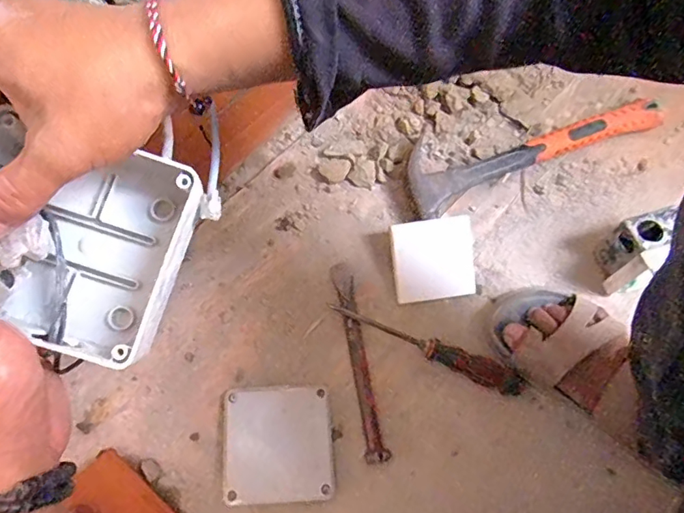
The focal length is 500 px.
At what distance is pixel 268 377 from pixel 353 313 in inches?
4.37

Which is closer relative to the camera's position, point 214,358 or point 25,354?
point 25,354

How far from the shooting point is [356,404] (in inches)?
20.52

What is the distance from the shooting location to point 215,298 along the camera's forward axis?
539 mm

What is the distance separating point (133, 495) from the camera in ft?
1.539

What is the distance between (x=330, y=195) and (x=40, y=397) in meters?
0.397

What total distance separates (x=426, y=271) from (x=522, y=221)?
13.1cm

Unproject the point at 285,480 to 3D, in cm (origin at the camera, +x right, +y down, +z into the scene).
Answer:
(-5.5, 21.6, 48.3)

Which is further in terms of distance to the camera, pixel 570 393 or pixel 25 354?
pixel 570 393

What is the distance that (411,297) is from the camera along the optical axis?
1.799 feet

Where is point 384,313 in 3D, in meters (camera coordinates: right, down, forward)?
(0.046, 0.061, 0.546)

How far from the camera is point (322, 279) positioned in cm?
54.7

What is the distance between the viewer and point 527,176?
0.589m

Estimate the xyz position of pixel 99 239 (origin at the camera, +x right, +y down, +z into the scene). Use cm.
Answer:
(-13.6, -1.0, 27.5)

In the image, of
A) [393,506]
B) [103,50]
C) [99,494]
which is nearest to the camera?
[103,50]

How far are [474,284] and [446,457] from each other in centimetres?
18.3

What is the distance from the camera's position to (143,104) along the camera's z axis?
203 millimetres

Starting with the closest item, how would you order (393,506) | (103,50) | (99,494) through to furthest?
(103,50) < (99,494) < (393,506)

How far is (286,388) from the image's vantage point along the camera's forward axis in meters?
0.513

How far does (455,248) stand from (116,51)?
1.388ft

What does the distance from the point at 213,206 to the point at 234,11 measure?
104 mm

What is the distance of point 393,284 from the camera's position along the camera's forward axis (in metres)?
0.555

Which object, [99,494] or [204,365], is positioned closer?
[99,494]
